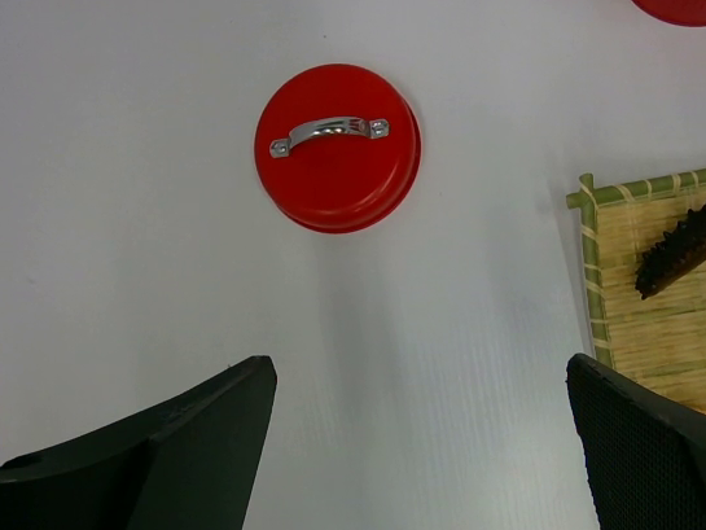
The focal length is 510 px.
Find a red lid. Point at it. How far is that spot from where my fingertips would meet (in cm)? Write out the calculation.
Where the fingertips would meet: pixel (416, 368), depth: about 14.9 cm
Red lid: pixel (338, 139), depth: about 31.5 cm
Ahead = object depth - fingertip depth = 31.5 - 14.9 = 16.6 cm
Right of the fingertips: about -4.7 cm
Down from the fingertips: about -12.1 cm
Distance = sqrt(ahead^2 + right^2 + down^2) = sqrt(16.6^2 + (-4.7)^2 + (-12.1)^2) = 21.1 cm
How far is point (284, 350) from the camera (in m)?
0.338
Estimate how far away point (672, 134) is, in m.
0.310
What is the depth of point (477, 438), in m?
0.316
